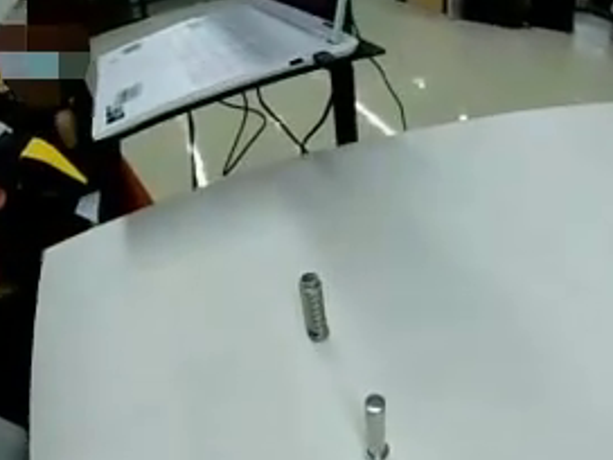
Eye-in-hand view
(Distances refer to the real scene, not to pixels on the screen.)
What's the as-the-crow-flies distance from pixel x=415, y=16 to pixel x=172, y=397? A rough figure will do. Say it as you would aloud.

Five hundred nine centimetres.

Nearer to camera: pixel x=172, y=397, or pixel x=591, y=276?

Pixel x=172, y=397.

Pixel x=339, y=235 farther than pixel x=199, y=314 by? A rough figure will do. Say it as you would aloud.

Six centimetres.

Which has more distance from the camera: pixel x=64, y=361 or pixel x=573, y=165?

Pixel x=573, y=165.

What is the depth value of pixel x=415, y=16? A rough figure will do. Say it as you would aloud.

Four hundred sixty-three centimetres.

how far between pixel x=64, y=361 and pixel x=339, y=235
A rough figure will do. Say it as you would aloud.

Twenty-seven centimetres.

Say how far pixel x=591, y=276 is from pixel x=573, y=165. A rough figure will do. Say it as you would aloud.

Twenty-one centimetres.

